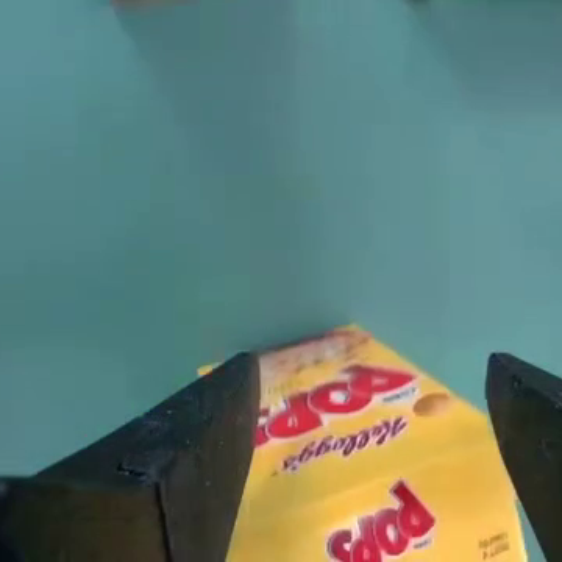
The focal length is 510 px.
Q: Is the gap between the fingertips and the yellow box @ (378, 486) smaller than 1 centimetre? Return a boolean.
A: false
